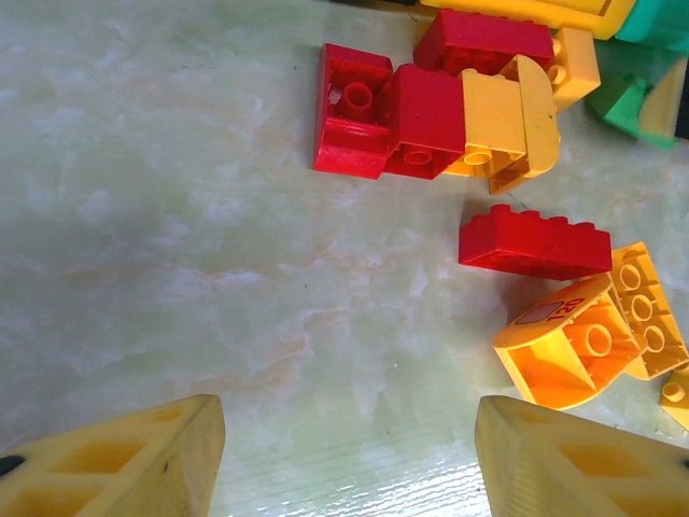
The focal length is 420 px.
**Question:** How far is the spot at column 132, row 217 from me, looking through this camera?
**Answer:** It's roughly 17.2 cm from the lens.

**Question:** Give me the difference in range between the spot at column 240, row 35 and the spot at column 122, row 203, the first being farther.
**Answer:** The gap is 3.0 cm.

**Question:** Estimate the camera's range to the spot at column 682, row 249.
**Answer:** Roughly 25.7 cm from the viewpoint.

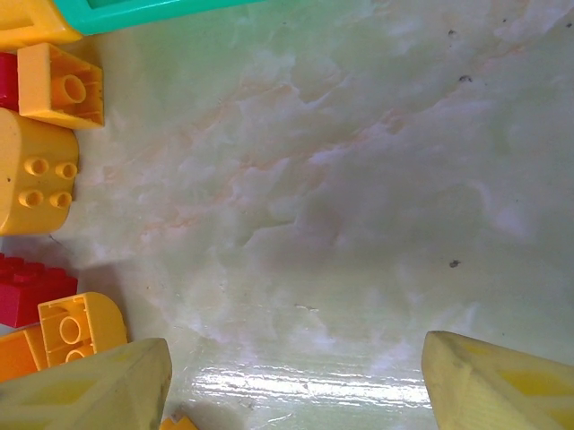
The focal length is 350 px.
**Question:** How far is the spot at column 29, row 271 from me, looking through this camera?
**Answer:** It's roughly 17.8 cm from the lens.

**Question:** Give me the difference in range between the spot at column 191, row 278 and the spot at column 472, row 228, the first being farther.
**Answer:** The gap is 3.7 cm.

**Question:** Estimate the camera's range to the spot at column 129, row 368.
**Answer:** Roughly 7.4 cm from the viewpoint.

